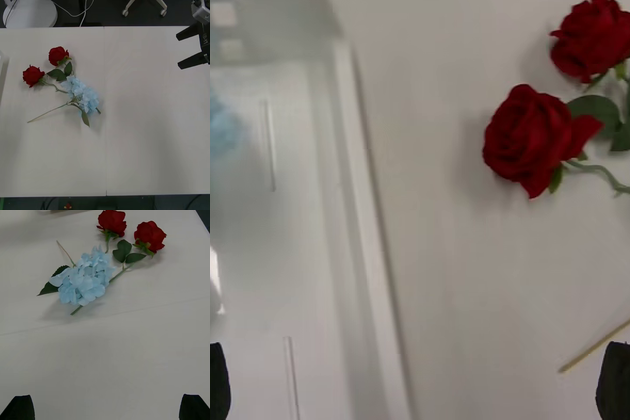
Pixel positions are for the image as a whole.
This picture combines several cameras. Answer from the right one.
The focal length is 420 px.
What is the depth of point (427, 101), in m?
0.381
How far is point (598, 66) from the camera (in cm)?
38.5
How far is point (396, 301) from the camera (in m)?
0.322
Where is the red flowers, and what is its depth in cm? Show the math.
Position in the image: (531, 137)
Edge pixels: (504, 178), (561, 101)
Apparent size = √((561 − 504)² + (178 − 101)²) = 96 px
Real size ≈ 7.9 cm
Depth = focal length × real size / apparent size = 420 × 7.9 / 96 = 34.6 cm
